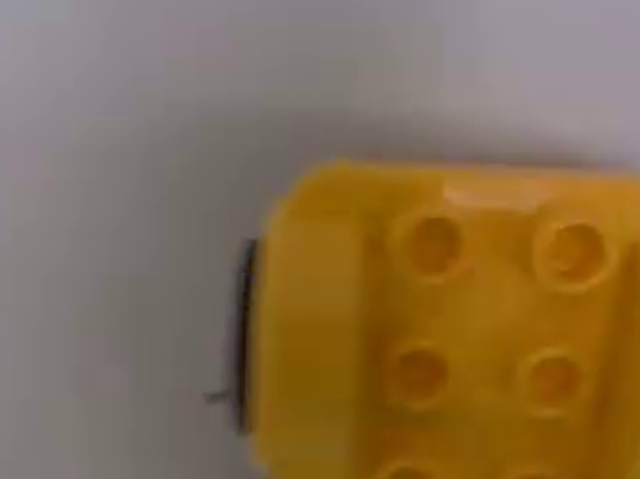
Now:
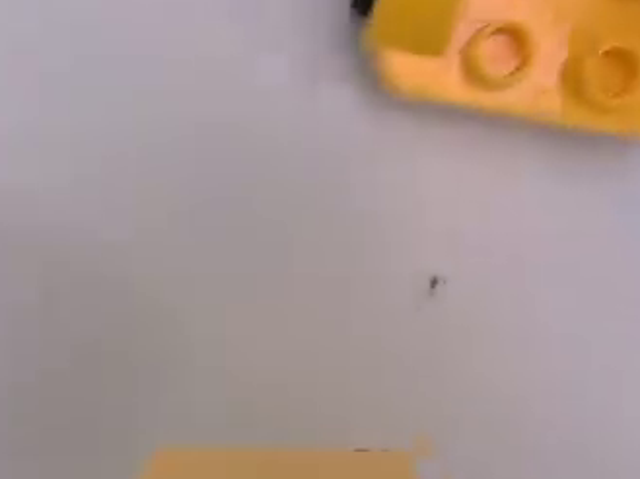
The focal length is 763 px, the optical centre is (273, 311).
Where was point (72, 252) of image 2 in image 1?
out of view
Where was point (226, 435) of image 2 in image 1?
out of view
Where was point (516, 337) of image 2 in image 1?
out of view
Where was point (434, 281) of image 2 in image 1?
out of view
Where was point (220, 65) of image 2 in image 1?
out of view
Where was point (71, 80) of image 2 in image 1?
out of view
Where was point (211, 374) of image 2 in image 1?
out of view
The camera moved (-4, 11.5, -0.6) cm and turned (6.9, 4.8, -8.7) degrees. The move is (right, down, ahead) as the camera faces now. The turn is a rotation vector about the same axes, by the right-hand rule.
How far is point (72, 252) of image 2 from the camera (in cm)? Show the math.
Same point in image 1: out of view, so can't triangulate
Estimated depth ≈ 14.0 cm
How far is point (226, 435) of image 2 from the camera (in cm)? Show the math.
Same point in image 1: out of view, so can't triangulate
Estimated depth ≈ 14.6 cm
